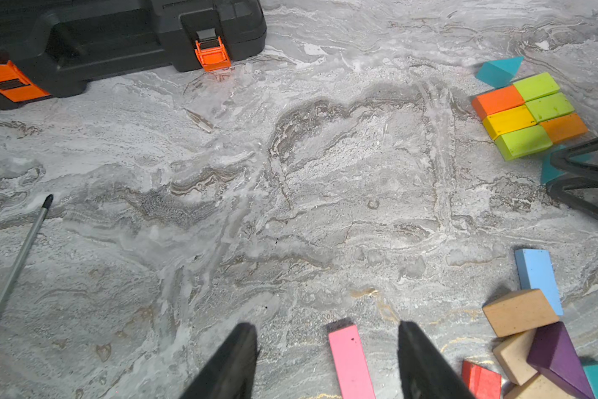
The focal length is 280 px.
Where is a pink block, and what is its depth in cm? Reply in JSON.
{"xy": [352, 367], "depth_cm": 26.1}
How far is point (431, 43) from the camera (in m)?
0.431
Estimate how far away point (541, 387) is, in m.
0.258
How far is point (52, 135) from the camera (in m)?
0.352
